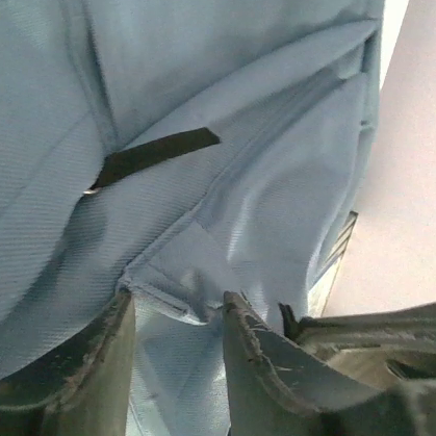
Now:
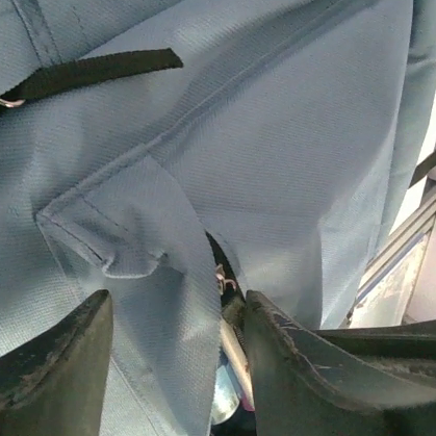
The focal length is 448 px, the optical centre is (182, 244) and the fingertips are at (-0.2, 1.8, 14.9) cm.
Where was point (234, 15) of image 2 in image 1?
[243, 96]
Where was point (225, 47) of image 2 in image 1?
[237, 122]
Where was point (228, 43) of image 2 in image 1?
[239, 119]
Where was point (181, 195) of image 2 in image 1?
[220, 252]
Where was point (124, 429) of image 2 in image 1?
out of view
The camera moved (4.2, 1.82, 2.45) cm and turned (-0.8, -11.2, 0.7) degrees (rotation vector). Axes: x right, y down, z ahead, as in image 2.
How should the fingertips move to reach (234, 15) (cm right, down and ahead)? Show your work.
Same point in image 1: (243, 96)
Lens distortion: small
With the camera's turn undone = (243, 96) rotated by (0.8, 11.2, -0.7) degrees = (334, 80)
Parallax in x = 334 − 234 = 100 px
Pixels from centre = 334 − 182 = 152 px
Depth = (focal length × move right − pixels from centre × move ahead) / parallax = (448 × 4.2 − 152 × 2.45) / 100 = (1881.6 − 372.4) / 100 = 1509.2 / 100 = 15.1 cm
Right of the camera = (x − centre x) × depth / focal length = (234 − 182) × 15.1 / 448 = 1.8 cm
Down from the camera = (y − centre y) × depth / focal length = (15 − 244) × 15.1 / 448 = -7.7 cm
Offset = (right, down, depth) − fingertips = (1.8, -7.7, 15.1) − (-0.2, 1.8, 14.9) = (2.0, -9.5, 0.2) cm
Would the fingertips close on that exact spot? no
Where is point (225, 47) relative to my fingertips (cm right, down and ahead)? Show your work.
Same point in image 1: (237, 122)
Lens distortion: small
With the camera's turn undone = (237, 122) rotated by (0.8, 11.2, -0.7) degrees = (328, 108)
Parallax in x = 328 − 225 = 103 px
Pixels from centre = 328 − 182 = 146 px
Depth = (focal length × move right − pixels from centre × move ahead) / parallax = (448 × 4.2 − 146 × 2.45) / 103 = (1881.6 − 357.7) / 103 = 1523.9 / 103 = 14.8 cm
Right of the camera = (x − centre x) × depth / focal length = (225 − 182) × 14.8 / 448 = 1.4 cm
Down from the camera = (y − centre y) × depth / focal length = (47 − 244) × 14.8 / 448 = -6.5 cm
Offset = (right, down, depth) − fingertips = (1.4, -6.5, 14.8) − (-0.2, 1.8, 14.9) = (1.6, -8.3, -0.1) cm
Would the fingertips close on that exact spot? no
